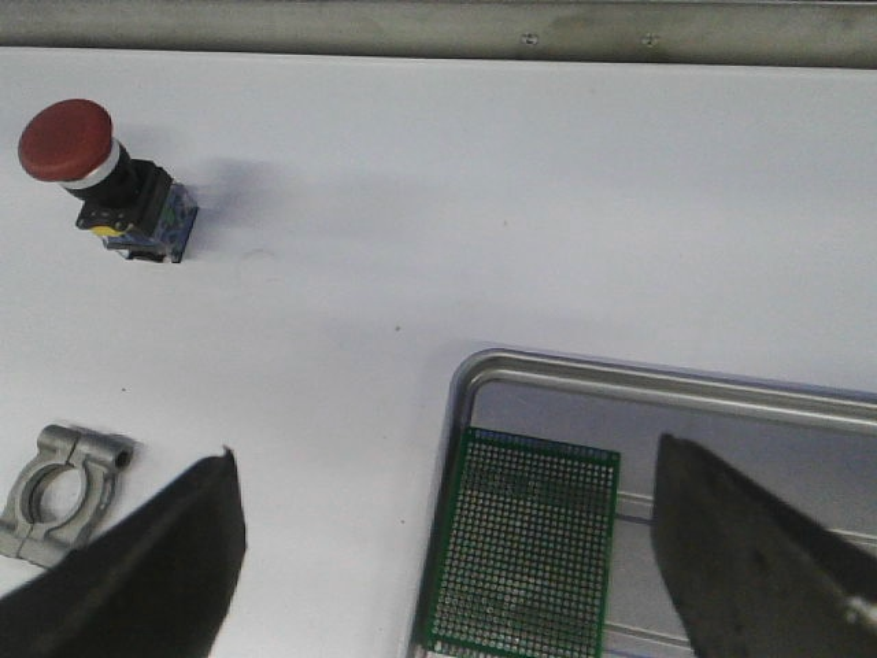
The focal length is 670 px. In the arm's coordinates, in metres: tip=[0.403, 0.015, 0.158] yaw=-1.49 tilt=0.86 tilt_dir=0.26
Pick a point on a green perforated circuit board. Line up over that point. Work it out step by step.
Green perforated circuit board: pixel (528, 542)
Spot straight below the gripper: (531, 582)
Offset right in the image: about -0.001 m
Offset up in the image: about 0.014 m
Image right, in the arm's axes = (cos(yaw), sin(yaw)) = (cos(-1.49), sin(-1.49)) = (0.081, -0.997)
Image up, in the arm's axes = (-sin(yaw), cos(yaw)) = (0.997, 0.081)
Move = offset right * image right + offset up * image up = -0.001 * (0.081, -0.997) + 0.014 * (0.997, 0.081) = (0.014, 0.002) m
Goal = tip + move = (0.403, 0.015) + (0.014, 0.002) = (0.417, 0.017) m
Length of the move = sqrt(0.014^2 + 0.002^2) = 0.014 m
Already lined up (within 0.02 m)? 0.014 < 0.02, so yes
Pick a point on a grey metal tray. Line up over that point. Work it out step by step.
Grey metal tray: pixel (658, 390)
Spot straight below the gripper: (531, 582)
Offset right in the image: about 0.055 m
Offset up in the image: about 0.067 m
Image right, in the arm's axes = (cos(yaw), sin(yaw)) = (cos(-1.49), sin(-1.49)) = (0.081, -0.997)
Image up, in the arm's axes = (-sin(yaw), cos(yaw)) = (0.997, 0.081)
Move = offset right * image right + offset up * image up = 0.055 * (0.081, -0.997) + 0.067 * (0.997, 0.081) = (0.071, -0.049) m
Goal = tip + move = (0.403, 0.015) + (0.071, -0.049) = (0.474, -0.034) m
Length of the move = sqrt(0.071^2 + (-0.049)^2) = 0.086 m
Already lined up (within 0.02 m)? 0.086 >= 0.02, so no
